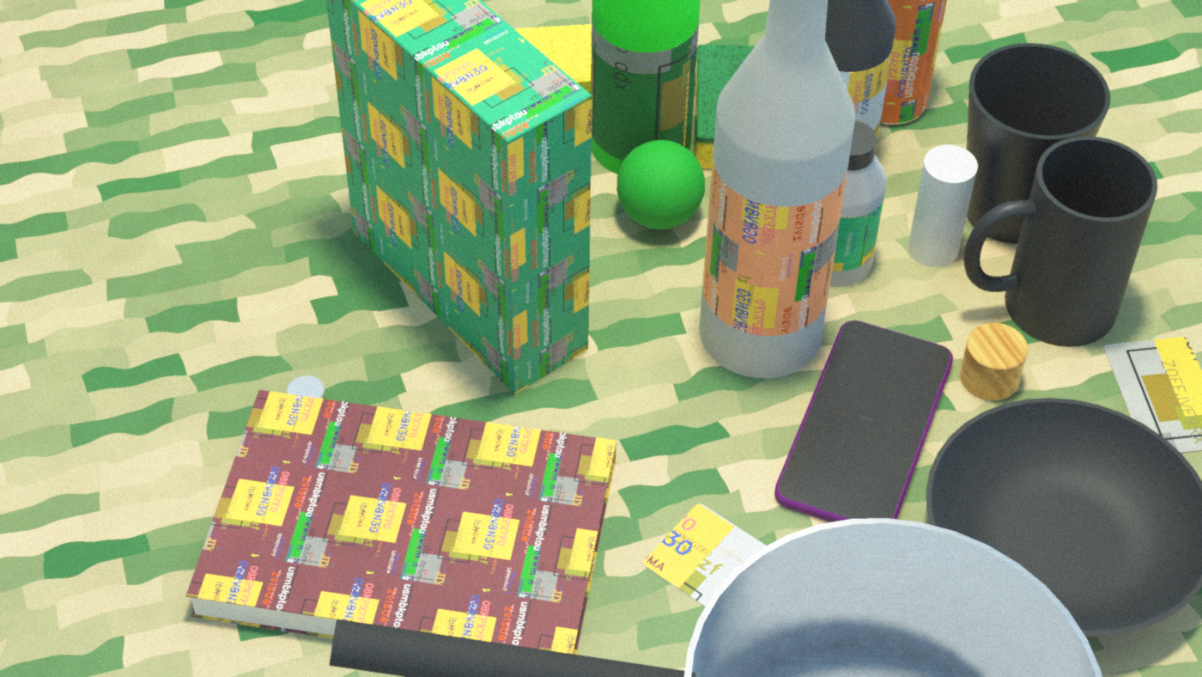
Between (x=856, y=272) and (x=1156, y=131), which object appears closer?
(x=856, y=272)

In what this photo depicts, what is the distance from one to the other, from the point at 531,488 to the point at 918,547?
0.233 metres

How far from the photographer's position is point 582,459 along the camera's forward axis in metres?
1.148

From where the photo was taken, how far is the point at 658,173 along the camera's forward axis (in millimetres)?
1252

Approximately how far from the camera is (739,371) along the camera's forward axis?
1.215 metres

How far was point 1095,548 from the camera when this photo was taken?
44.65 inches

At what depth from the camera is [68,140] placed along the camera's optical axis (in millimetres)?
1339

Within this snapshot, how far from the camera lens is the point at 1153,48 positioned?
141.3 centimetres

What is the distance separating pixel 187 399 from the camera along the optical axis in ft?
3.933

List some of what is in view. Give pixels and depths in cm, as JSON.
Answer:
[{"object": "cup", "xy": [1028, 105], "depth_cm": 128.4}, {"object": "bowl", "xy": [1077, 507], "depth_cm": 115.2}]

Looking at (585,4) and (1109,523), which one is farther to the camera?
(585,4)

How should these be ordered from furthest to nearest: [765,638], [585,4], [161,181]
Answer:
1. [585,4]
2. [161,181]
3. [765,638]

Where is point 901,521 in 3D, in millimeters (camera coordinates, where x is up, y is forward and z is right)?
(-92, 1009, 152)

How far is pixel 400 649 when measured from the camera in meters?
0.930

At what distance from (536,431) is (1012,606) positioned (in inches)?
11.75

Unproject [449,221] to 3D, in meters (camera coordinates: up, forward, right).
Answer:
(0.068, 1.154, -0.087)

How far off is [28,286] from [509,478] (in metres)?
0.347

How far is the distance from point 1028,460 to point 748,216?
223mm
